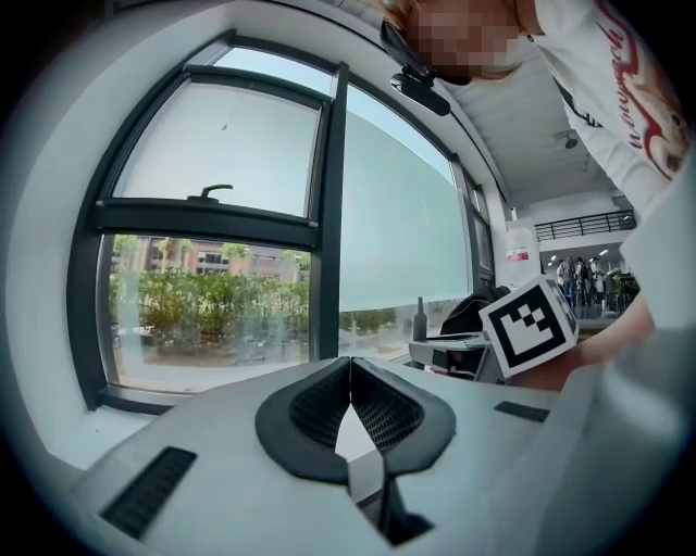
Measured from the camera, the closer of point (265,205) and point (463,299) is point (265,205).
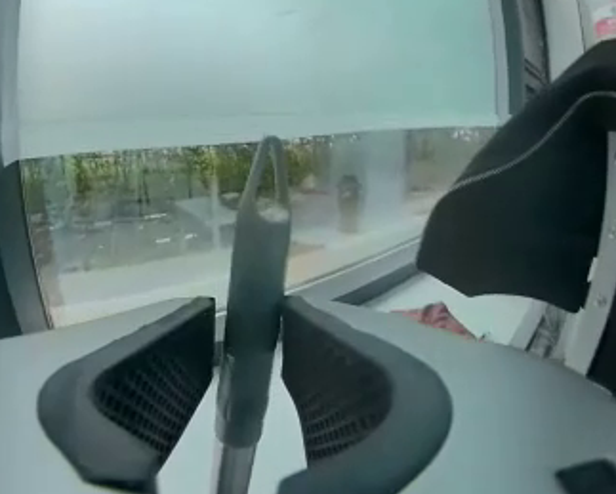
Measured from the camera, the closer of point (132,71) and point (464,222) is point (464,222).
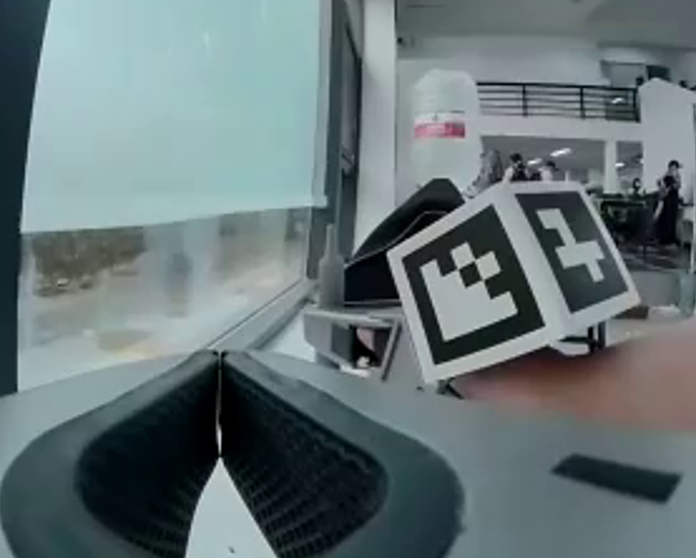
Measured from the camera, the closer of point (511,101) and point (471,104) is point (471,104).
